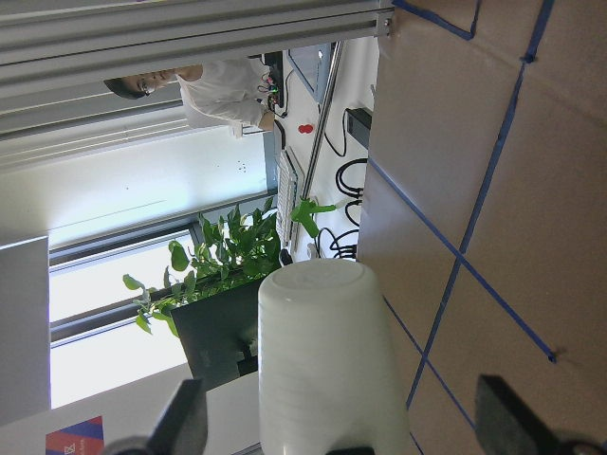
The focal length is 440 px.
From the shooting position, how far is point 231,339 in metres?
1.166

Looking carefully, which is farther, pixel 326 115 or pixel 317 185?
pixel 317 185

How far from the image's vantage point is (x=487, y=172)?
474mm

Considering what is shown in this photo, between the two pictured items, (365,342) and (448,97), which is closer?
(365,342)

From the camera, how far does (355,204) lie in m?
0.880

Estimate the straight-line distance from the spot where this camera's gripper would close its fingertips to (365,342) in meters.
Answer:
0.035

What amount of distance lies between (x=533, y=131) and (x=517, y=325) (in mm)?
221

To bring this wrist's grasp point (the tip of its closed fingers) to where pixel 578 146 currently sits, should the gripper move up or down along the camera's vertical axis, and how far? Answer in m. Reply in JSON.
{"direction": "up", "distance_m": 0.125}

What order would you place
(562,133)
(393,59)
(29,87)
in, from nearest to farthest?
(562,133), (29,87), (393,59)

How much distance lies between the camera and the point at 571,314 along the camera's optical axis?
421mm

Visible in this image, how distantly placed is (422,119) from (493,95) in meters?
0.125

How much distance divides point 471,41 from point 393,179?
9.84 inches

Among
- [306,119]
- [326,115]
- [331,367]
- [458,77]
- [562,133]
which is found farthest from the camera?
[306,119]

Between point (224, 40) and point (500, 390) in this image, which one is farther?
point (224, 40)

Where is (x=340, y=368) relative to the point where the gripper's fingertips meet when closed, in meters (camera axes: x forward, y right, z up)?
(0.028, 0.003, -0.002)

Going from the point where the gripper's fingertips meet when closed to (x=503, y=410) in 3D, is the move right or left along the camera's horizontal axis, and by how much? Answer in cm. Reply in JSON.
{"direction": "right", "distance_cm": 4.4}

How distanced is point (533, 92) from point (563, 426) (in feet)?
1.152

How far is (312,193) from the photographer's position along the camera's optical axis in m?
1.253

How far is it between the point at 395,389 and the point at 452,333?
0.460 m

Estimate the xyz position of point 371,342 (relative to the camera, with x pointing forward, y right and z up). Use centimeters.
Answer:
(19.4, 2.9, -5.1)

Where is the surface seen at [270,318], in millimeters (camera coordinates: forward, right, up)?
(198, -16, -41)

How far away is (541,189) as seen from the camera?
1.356 ft

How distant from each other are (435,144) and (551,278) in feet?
0.675

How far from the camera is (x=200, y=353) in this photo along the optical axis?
3.777ft

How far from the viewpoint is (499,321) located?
1.716 feet

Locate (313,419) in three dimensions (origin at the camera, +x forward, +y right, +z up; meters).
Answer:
(0.189, 0.003, -0.082)

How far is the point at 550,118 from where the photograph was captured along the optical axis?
383 millimetres
